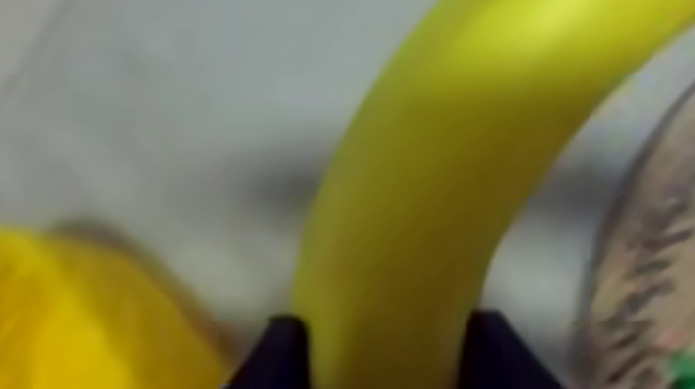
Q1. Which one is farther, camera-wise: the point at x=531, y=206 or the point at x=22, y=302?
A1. The point at x=22, y=302

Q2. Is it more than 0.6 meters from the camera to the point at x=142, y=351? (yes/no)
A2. No

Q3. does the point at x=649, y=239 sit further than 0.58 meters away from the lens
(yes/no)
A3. No

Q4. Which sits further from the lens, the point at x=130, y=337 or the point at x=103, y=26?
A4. The point at x=103, y=26

